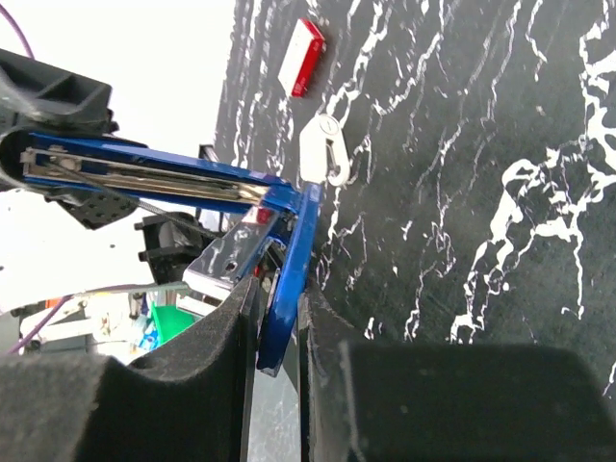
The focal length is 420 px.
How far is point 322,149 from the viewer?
38.0 centimetres

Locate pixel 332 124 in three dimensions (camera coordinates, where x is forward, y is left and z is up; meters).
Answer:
(0.396, -0.023, 0.100)

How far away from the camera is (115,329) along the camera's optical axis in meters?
1.412

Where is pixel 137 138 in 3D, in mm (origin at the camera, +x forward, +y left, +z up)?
(740, 306, 166)

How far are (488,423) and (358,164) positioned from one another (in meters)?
0.356

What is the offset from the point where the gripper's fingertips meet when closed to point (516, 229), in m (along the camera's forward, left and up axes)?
(0.096, -0.132, 0.020)

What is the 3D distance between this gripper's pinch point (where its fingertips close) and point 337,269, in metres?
0.263

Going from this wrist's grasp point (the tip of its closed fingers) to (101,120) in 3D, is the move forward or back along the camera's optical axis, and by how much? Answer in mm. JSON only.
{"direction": "forward", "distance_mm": 78}

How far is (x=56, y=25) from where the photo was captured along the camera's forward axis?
23.82 inches

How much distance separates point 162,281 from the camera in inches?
19.90

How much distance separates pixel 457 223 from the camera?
28.2cm

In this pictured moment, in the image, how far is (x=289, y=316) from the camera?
0.130 m

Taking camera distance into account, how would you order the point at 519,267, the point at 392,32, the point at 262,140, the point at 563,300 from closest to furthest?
the point at 563,300 < the point at 519,267 < the point at 392,32 < the point at 262,140

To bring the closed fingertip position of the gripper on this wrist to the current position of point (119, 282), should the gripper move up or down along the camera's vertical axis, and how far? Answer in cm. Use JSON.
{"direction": "down", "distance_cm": 4.3}

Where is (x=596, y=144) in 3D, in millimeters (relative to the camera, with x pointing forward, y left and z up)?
(207, -142, 43)

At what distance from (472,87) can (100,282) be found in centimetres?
44.4

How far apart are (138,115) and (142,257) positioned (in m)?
0.343

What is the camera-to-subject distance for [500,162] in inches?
9.99

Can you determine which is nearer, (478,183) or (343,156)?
(478,183)

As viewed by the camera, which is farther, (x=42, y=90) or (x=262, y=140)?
(x=262, y=140)

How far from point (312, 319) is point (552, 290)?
184 mm

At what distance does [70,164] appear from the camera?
7.49 inches

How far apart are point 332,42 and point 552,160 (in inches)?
10.19

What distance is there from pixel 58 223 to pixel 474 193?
0.392m

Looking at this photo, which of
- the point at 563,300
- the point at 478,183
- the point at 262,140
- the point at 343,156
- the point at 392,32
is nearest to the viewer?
the point at 563,300

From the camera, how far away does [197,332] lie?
91mm

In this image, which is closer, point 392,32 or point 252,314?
point 252,314
